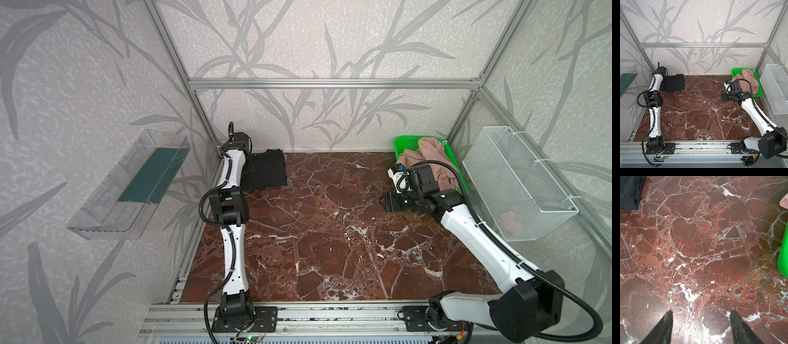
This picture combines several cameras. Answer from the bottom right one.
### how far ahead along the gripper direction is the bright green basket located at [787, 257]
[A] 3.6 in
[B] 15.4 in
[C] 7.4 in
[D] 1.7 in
A

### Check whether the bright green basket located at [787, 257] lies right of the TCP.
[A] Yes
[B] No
A

